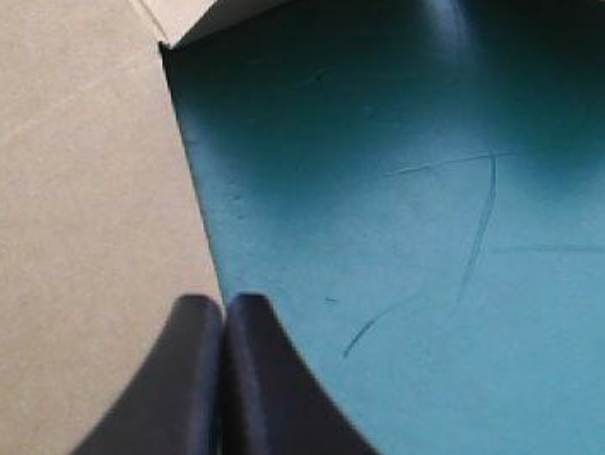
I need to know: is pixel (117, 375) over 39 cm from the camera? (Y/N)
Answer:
N
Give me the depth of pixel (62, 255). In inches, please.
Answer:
9.0 in
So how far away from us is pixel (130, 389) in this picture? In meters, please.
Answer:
0.093 m
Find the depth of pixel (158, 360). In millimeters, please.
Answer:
98 mm
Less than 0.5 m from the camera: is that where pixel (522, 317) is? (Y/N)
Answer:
Y
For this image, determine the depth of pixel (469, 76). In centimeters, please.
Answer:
25.9 cm
